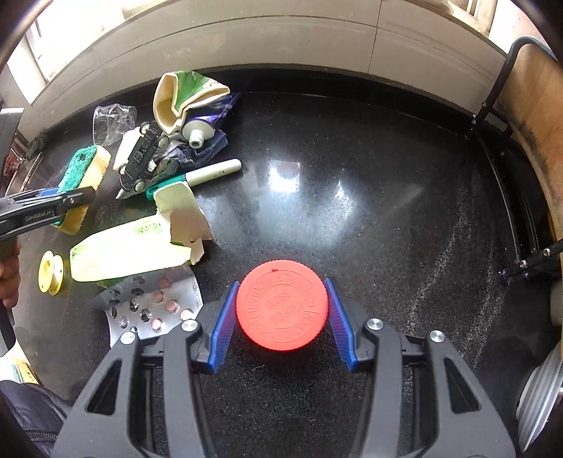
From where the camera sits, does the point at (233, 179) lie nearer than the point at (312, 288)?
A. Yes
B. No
B.

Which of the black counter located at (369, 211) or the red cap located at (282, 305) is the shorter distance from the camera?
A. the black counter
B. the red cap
B.

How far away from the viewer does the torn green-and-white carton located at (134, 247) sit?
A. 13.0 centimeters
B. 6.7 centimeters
A.

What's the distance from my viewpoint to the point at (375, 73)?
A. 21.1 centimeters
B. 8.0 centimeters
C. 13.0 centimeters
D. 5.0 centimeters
A.

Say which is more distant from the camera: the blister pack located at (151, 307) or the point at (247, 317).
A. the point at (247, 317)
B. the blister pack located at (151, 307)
B.

